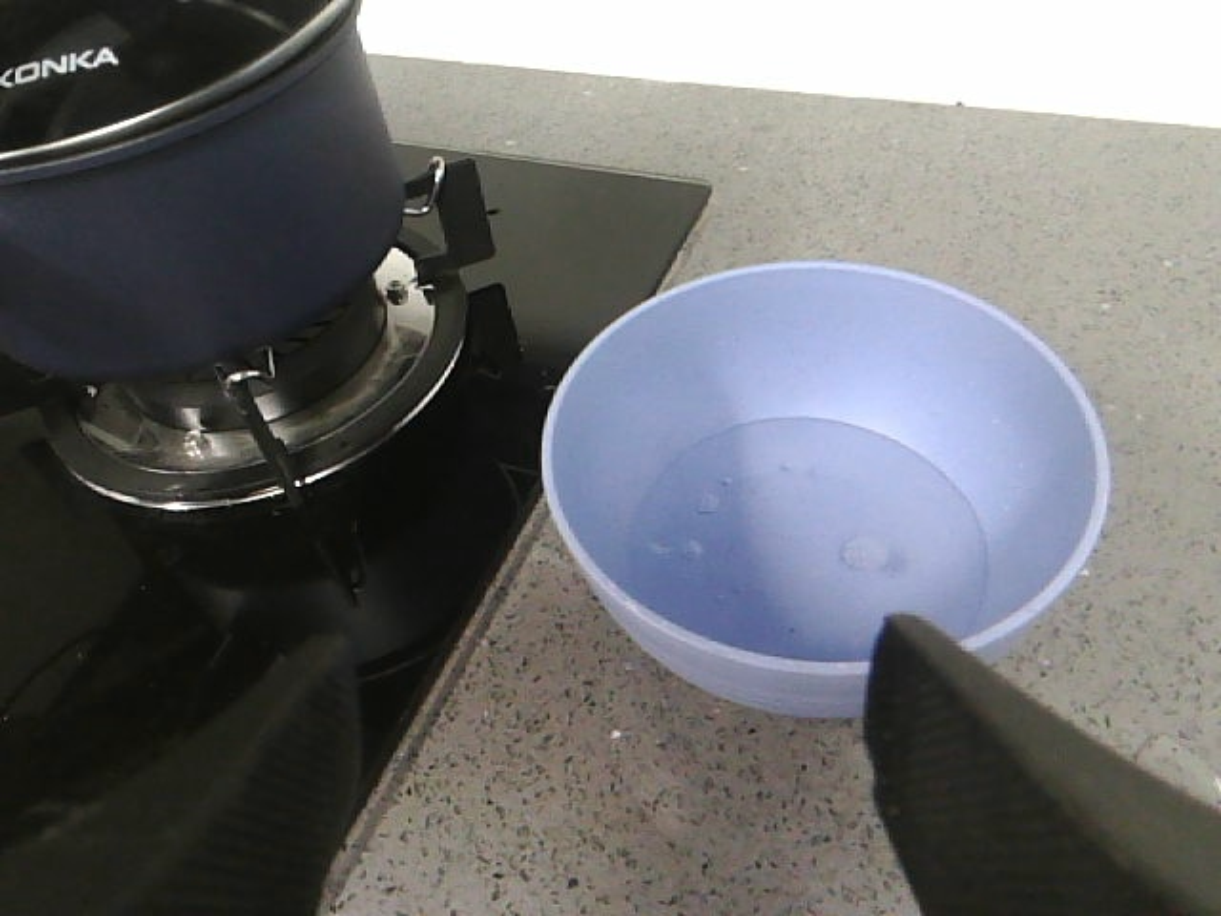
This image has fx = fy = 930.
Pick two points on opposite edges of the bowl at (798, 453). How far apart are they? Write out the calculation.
Actual size ≈ 14.2 cm
Edge pixels: (586, 574), (1072, 376)
Apparent size = √((1072 − 586)² + (574 − 376)²) = 525 px
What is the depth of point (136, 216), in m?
0.265
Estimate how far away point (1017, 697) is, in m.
0.092
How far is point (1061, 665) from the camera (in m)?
0.279
